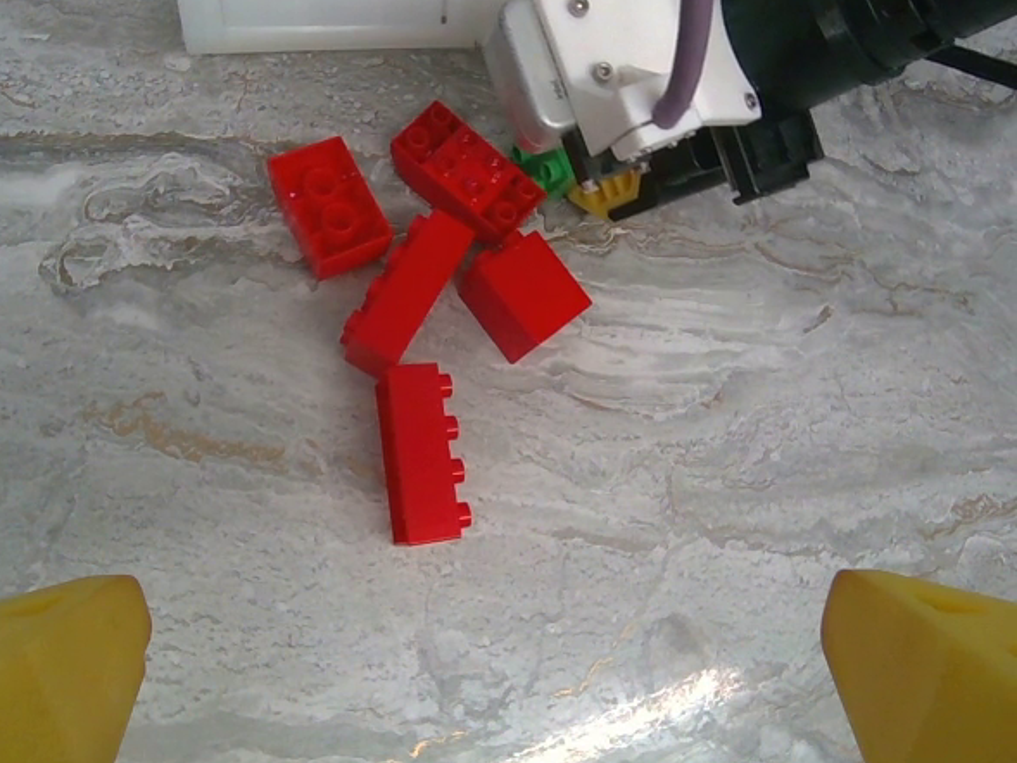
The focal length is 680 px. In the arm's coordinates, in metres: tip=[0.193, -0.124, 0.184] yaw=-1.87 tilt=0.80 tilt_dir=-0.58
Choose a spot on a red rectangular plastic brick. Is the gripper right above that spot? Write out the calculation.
Red rectangular plastic brick: at (382, 327)
Going straight down, the gripper lands at: (355, 590)
Gap right in the image ≈ 0.002 m
Gap up in the image ≈ 0.092 m
Image right, in the arm's axes = (cos(yaw), sin(yaw)) = (cos(-1.87), sin(-1.87)) = (-0.295, -0.956)
Image up, in the arm's axes = (-sin(yaw), cos(yaw)) = (0.956, -0.295)
Move = gap right × image right + gap up × image up = 0.002 × (-0.295, -0.956) + 0.092 × (0.956, -0.295) = (0.087, -0.029) m
New position = tip + move = (0.193, -0.124) + (0.087, -0.029) = (0.280, -0.153) m
Distance to move = √(0.087² + (-0.029)²) = 0.092 m
Lined up (within 0.02 m)? 0.092 ≥ 0.02, so no
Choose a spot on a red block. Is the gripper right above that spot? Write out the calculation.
Red block: at (339, 227)
Going straight down, the gripper lands at: (355, 590)
Gap right in the image ≈ -0.016 m
Gap up in the image ≈ 0.135 m
Image right, in the arm's axes = (cos(yaw), sin(yaw)) = (cos(-1.87), sin(-1.87)) = (-0.295, -0.956)
Image up, in the arm's axes = (-sin(yaw), cos(yaw)) = (0.956, -0.295)
Move = gap right × image right + gap up × image up = -0.016 × (-0.295, -0.956) + 0.135 × (0.956, -0.295) = (0.134, -0.025) m
New position = tip + move = (0.193, -0.124) + (0.134, -0.025) = (0.327, -0.149) m
Distance to move = √(0.134² + (-0.025)²) = 0.136 m
Lined up (within 0.02 m)? 0.136 ≥ 0.02, so no
